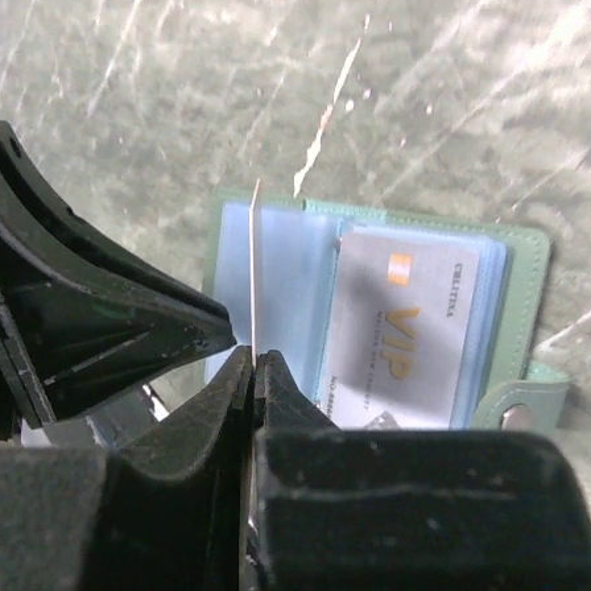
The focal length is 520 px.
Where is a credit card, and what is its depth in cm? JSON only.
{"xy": [403, 292], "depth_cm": 18.7}
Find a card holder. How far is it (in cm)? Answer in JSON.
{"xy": [523, 397], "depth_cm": 15.6}
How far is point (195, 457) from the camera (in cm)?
7.7
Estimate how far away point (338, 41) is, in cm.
21.3
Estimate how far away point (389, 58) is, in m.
0.20
